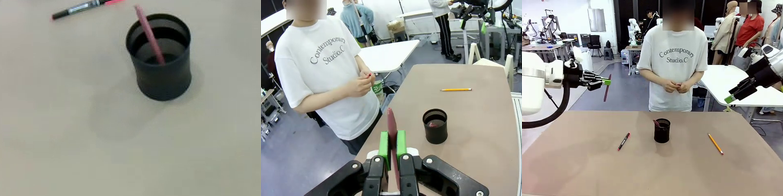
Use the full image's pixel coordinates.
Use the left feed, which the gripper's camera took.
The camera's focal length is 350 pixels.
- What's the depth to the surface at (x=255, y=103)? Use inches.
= 19.4
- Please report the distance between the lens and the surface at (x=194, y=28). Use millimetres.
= 568
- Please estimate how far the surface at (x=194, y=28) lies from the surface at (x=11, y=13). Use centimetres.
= 35.0
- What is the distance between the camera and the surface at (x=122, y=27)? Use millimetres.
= 592
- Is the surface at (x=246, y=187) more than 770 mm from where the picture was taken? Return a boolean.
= false
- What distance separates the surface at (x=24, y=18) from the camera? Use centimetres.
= 64.2
